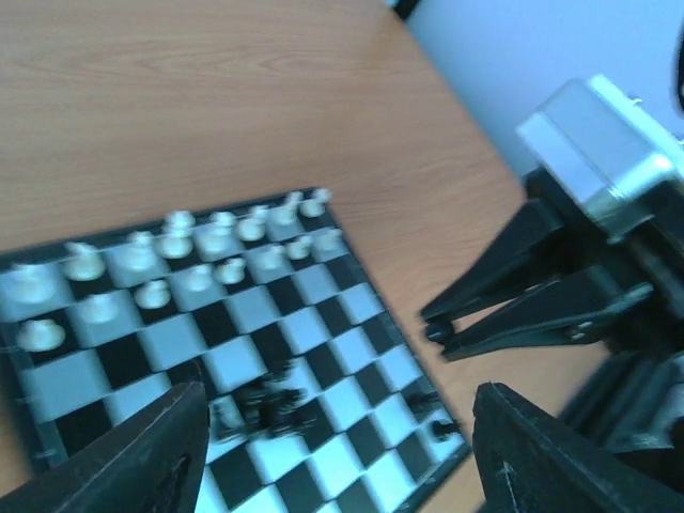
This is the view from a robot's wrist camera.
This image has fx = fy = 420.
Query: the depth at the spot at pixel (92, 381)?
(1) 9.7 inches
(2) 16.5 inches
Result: 1
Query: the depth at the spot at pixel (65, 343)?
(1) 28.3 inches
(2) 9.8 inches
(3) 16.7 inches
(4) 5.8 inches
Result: 2
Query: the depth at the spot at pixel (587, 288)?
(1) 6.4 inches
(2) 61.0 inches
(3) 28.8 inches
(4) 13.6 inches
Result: 1
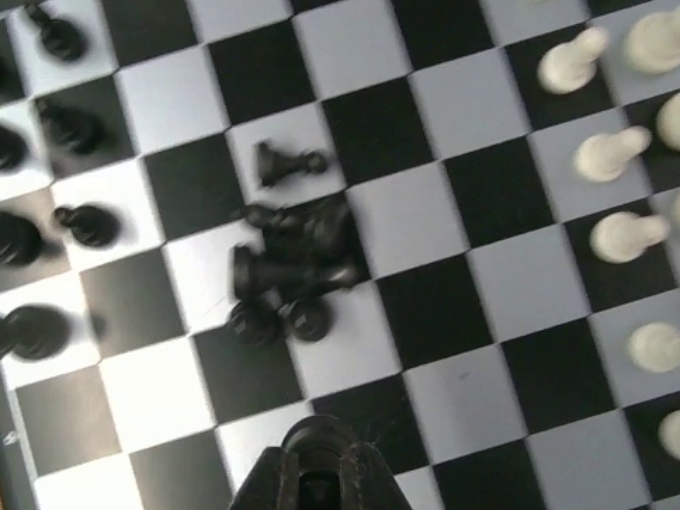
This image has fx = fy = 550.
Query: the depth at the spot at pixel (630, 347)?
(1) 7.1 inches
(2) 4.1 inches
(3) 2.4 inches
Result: 1
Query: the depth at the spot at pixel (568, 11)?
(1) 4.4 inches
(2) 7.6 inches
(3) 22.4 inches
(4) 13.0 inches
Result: 2
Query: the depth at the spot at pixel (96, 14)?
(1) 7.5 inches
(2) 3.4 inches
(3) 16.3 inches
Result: 1
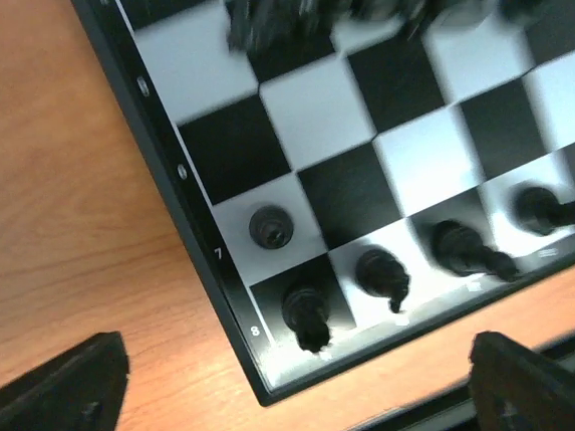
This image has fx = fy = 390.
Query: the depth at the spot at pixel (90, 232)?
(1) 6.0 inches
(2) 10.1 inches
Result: 1
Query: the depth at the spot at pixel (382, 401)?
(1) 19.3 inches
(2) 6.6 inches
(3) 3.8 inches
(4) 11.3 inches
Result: 2
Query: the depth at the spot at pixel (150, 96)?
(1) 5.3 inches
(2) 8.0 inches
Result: 1
